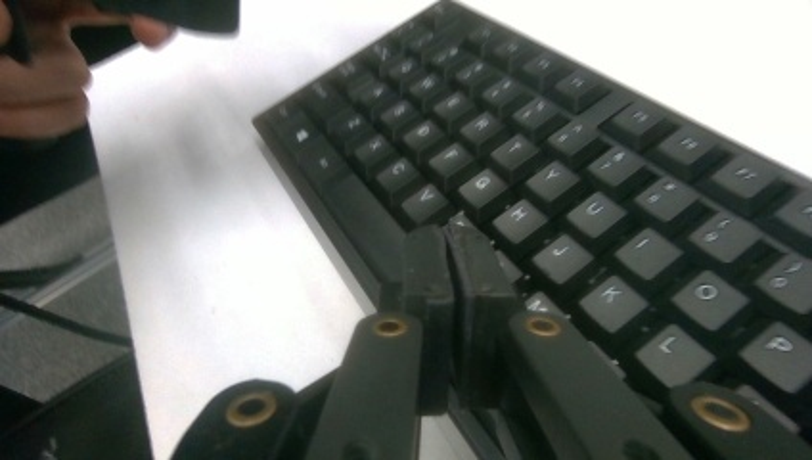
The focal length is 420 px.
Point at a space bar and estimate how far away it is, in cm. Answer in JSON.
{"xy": [376, 234], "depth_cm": 15.1}
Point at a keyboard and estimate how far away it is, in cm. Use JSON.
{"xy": [458, 129], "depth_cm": 17.1}
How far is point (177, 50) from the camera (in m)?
0.306
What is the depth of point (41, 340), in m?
1.006
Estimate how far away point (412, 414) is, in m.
0.050
